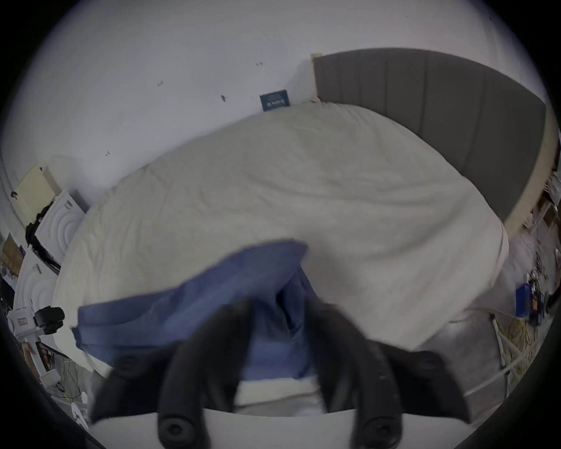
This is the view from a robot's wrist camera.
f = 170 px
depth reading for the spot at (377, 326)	15.4 cm
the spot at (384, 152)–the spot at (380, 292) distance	33.7 cm
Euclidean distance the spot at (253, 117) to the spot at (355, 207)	90.5 cm
